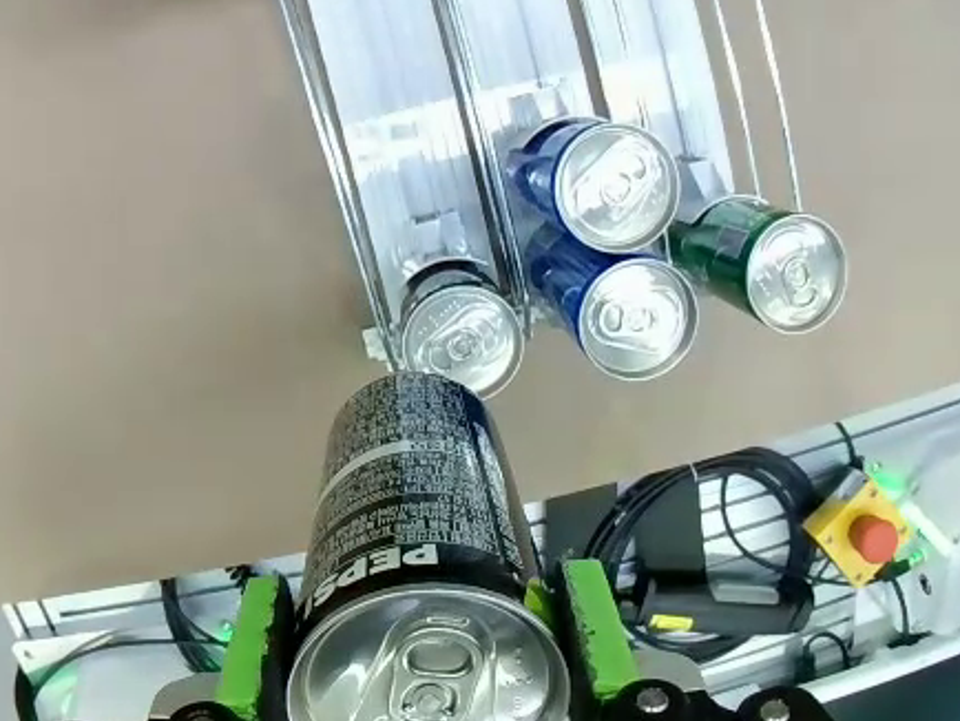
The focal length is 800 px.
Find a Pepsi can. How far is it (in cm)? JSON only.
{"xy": [627, 308], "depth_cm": 31.5}
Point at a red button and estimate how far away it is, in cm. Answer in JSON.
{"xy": [874, 534], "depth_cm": 55.6}
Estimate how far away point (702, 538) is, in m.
0.661
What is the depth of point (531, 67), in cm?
40.9
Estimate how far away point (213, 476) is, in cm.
50.0
